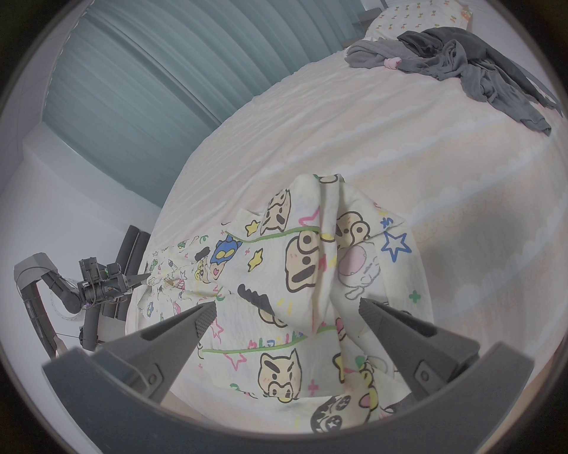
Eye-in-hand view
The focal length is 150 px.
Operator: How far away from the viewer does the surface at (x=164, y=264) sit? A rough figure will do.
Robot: About 28 cm.
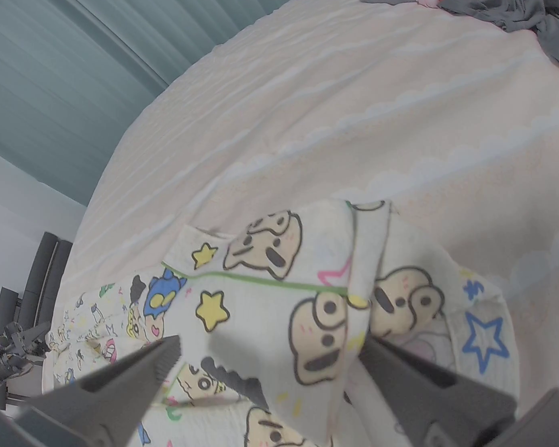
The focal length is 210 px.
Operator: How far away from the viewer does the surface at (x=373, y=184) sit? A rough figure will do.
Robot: About 13 cm.
